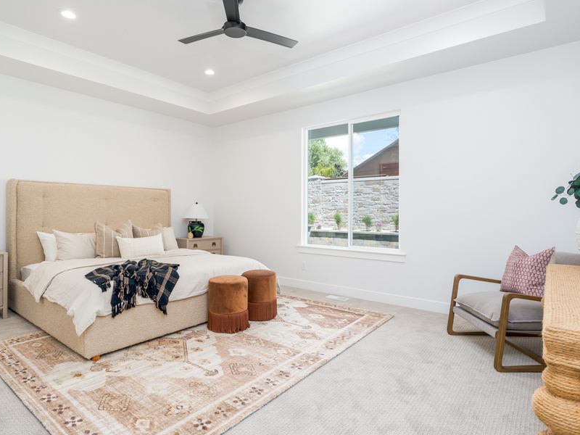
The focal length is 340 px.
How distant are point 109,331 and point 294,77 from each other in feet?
11.4

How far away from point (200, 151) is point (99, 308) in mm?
3887

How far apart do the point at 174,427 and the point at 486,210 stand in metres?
3.39

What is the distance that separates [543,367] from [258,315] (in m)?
2.34

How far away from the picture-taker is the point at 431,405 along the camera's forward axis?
202cm

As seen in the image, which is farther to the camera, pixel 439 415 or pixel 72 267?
pixel 72 267

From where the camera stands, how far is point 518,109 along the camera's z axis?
134 inches

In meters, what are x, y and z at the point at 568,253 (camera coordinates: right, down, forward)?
(2.17, 0.28, 2.75)

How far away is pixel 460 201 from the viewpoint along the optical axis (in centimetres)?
373

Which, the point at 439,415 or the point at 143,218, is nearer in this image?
the point at 439,415

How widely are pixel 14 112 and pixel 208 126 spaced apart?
2.81 metres

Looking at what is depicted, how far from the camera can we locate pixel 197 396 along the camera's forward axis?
2026mm

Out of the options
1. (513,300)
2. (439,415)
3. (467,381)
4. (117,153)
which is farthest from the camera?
(117,153)

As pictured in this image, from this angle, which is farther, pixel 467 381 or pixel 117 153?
pixel 117 153

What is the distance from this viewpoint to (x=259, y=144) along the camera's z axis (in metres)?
5.44

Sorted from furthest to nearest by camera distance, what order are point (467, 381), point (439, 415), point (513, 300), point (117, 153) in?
point (117, 153) → point (513, 300) → point (467, 381) → point (439, 415)

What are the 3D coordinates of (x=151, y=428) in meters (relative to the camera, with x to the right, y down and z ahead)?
(-0.71, 1.08, 1.72)

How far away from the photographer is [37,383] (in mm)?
2134

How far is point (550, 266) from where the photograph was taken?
1.78 m

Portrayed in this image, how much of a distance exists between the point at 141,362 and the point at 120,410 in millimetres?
618

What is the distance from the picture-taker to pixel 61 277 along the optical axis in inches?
109

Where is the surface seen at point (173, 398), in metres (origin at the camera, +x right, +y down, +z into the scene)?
(-0.69, 1.07, 2.01)

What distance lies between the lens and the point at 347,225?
4.70m
